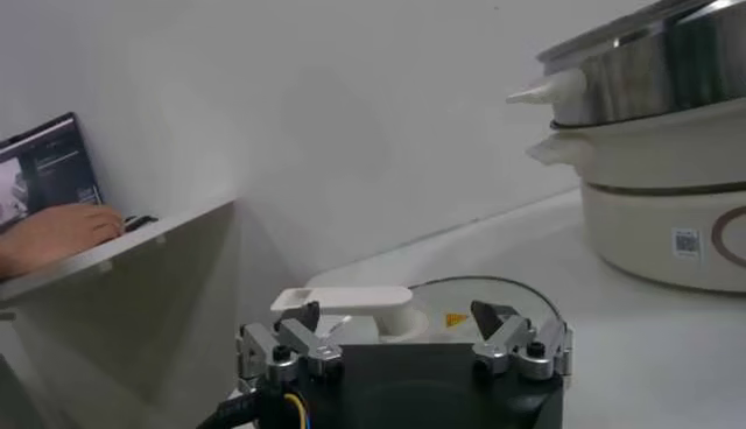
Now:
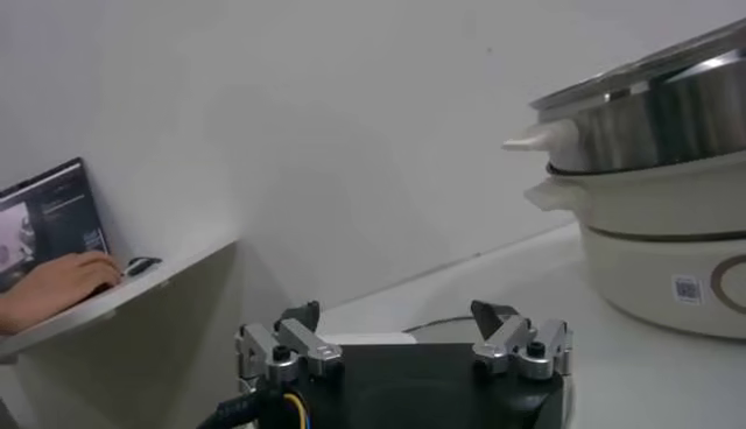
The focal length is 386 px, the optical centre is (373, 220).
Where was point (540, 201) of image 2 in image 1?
[541, 155]
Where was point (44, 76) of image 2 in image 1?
[31, 24]
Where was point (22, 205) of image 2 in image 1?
[15, 161]
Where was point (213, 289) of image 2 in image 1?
[210, 249]
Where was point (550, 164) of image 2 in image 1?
[554, 121]
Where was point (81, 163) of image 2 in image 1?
[73, 118]
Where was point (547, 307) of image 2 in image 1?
[543, 267]
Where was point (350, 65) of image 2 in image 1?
[350, 20]
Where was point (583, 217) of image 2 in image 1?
[584, 172]
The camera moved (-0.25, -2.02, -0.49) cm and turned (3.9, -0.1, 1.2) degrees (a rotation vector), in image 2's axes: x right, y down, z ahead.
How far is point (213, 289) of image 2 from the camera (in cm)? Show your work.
In image 1: (210, 249)
Lens distortion: small
Corrected for the turn = (210, 249) rotated by (-3.9, 0.1, -1.2) degrees = (210, 279)
Parallax in y = 279 - 289 = -10 px
Pixels from centre = 279 - 220 = 59 px
Depth = (focal length · move down - pixels from centre · move ahead) / parallax = (386 · (-2.02) - 59 · (-0.49)) / (-10) = (-779.72 - (-28.91)) / (-10) = -750.81 / (-10) = 75.1 cm
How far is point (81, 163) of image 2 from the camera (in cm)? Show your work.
In image 1: (73, 118)
Lens distortion: small
Corrected for the turn = (73, 118) rotated by (-3.9, 0.1, -1.2) degrees = (77, 152)
Parallax in y = 152 - 163 = -11 px
Pixels from centre = 152 - 220 = -68 px
Depth = (focal length · move down - pixels from centre · move ahead) / parallax = (386 · (-2.02) - (-68) · (-0.49)) / (-11) = (-779.72 - 33.32) / (-11) = -813.04 / (-11) = 73.9 cm
